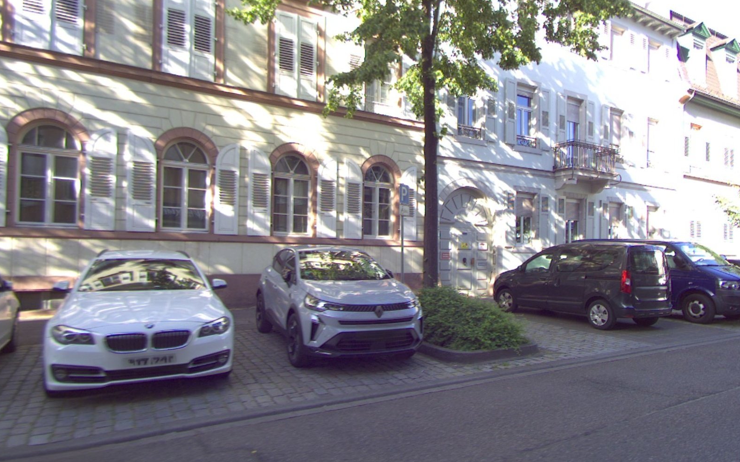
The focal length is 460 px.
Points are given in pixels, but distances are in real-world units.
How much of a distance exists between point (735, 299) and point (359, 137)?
9.98 meters

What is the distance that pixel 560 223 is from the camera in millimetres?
17281

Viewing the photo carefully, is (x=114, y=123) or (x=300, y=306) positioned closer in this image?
(x=300, y=306)

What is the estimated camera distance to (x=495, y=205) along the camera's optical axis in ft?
51.6

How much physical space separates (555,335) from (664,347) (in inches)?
66.9

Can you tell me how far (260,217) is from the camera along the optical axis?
11.8 meters

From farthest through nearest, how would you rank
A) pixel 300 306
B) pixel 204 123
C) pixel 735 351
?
pixel 204 123 → pixel 735 351 → pixel 300 306

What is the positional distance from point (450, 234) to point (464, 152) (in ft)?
8.63

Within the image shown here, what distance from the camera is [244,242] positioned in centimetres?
1167

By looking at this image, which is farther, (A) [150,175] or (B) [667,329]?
(A) [150,175]

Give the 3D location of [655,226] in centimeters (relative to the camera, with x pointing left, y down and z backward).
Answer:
(-1301, -18, -2049)

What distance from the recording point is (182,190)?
11.2 meters

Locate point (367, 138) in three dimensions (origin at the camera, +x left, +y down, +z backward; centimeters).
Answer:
(6, -259, -1343)

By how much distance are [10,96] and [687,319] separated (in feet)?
50.1

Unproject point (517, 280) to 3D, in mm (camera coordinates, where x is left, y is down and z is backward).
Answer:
(-3743, 1215, -11500)

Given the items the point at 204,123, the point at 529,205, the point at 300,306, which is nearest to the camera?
the point at 300,306

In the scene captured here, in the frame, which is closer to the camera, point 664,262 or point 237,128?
point 664,262

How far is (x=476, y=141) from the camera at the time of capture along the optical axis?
1535 centimetres

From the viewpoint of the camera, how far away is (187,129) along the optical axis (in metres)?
11.2

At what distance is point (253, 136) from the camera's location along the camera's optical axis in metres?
11.8

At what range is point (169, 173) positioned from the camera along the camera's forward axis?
11581 mm

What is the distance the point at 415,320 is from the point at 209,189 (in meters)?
7.11

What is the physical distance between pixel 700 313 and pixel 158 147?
13086mm
